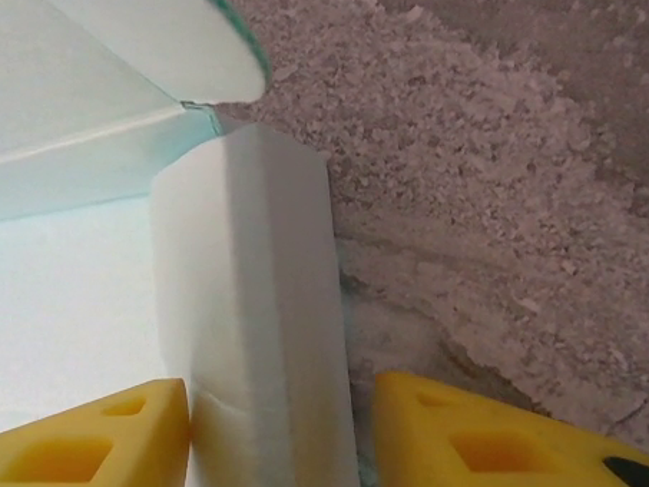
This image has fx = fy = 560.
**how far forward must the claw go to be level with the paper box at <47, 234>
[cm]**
6.5 cm

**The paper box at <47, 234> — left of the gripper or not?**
yes

